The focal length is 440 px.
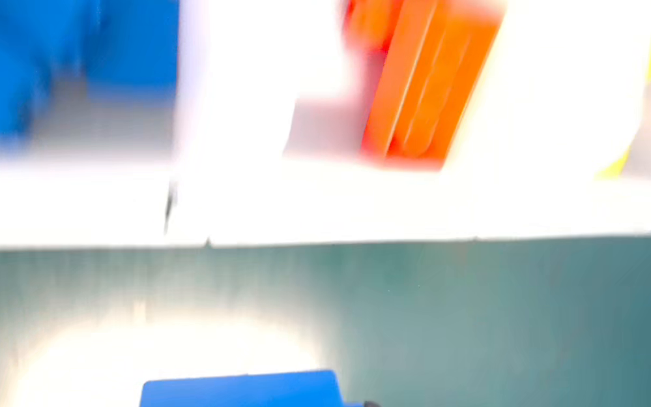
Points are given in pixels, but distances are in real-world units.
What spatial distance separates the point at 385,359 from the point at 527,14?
166 mm

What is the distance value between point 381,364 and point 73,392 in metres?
0.150

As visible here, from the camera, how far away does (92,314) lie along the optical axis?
17.6 centimetres

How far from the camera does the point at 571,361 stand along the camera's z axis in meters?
0.307

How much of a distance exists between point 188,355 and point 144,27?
0.135m

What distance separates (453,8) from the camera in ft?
0.562

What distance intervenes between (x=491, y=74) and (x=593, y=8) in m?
0.036

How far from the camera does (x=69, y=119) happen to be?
154 millimetres

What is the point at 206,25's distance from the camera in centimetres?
10.1

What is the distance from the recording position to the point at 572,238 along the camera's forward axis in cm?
28.8

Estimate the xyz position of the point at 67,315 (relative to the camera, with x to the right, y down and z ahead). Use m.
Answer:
(-0.108, 0.044, 0.172)

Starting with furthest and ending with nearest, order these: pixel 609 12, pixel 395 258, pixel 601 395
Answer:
pixel 601 395 > pixel 395 258 > pixel 609 12

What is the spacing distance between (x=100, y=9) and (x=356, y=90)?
11.4cm

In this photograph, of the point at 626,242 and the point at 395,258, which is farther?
the point at 626,242

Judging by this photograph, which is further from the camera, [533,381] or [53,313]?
[533,381]

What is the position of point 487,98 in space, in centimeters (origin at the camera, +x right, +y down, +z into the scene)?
(6.1, -3.9, 18.3)

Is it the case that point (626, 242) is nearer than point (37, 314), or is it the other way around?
point (37, 314)

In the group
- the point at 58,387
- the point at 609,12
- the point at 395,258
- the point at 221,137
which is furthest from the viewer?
the point at 395,258

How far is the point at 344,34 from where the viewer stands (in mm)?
195

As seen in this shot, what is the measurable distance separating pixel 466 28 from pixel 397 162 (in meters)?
0.055

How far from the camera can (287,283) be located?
213mm

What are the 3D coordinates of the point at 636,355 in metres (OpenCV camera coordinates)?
(0.196, 0.089, 0.333)

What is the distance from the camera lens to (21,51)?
121mm
